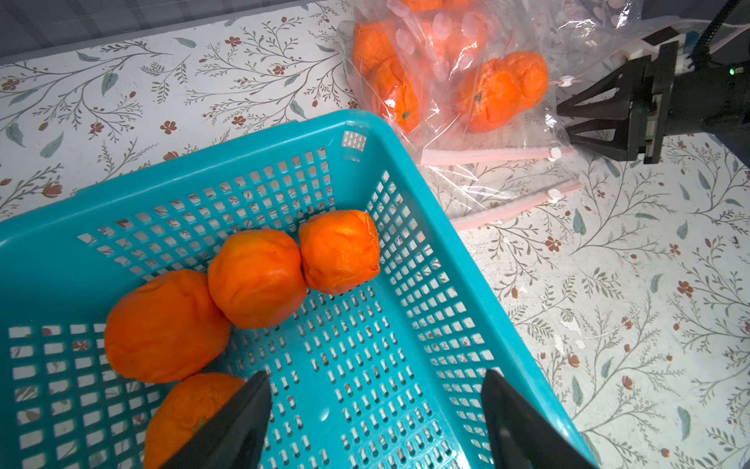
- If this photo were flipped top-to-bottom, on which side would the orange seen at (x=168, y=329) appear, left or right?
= left
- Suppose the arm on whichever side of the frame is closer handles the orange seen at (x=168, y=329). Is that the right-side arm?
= no
